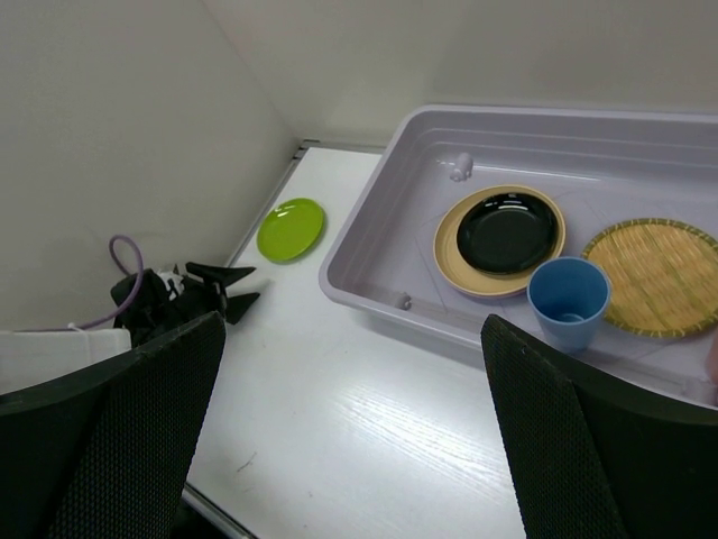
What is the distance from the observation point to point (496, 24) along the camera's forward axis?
0.591m

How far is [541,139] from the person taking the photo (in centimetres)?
70.7

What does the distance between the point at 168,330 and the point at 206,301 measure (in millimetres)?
82

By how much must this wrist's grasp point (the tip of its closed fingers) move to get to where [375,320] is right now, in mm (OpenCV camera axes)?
(16, 70, 578)

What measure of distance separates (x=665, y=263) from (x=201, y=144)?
2.681 feet

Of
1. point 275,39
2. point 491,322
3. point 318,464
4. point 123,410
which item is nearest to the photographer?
point 123,410

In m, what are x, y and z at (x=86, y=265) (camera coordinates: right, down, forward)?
(-0.476, -0.001, 0.736)

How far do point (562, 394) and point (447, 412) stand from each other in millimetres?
558

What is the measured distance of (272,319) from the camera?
2.655 ft

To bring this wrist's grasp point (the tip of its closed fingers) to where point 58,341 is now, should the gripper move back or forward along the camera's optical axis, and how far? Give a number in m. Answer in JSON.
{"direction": "forward", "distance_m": 0.374}

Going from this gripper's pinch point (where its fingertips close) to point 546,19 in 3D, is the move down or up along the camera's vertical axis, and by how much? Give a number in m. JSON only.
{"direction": "up", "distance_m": 0.333}

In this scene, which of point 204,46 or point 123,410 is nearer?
point 123,410

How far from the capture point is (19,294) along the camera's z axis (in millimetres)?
663

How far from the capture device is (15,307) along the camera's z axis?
26.10 inches

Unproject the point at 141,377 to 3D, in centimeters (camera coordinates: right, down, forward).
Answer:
(-5.0, 2.4, 9.6)

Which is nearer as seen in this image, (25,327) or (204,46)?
(25,327)

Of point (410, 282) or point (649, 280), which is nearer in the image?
point (649, 280)

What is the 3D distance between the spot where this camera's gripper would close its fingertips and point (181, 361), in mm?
56

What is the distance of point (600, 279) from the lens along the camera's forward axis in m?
0.498

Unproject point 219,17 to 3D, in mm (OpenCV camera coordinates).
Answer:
(-281, -466, 817)

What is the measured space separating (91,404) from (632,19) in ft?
2.110

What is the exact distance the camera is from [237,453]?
0.698 meters

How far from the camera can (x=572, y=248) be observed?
65.9 cm

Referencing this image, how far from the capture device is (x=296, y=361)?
2.439ft

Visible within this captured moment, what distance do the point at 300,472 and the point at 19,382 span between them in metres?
0.371

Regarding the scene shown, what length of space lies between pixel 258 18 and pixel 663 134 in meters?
0.679

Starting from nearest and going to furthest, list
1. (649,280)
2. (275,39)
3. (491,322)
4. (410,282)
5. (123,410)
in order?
(123,410) → (491,322) → (649,280) → (410,282) → (275,39)
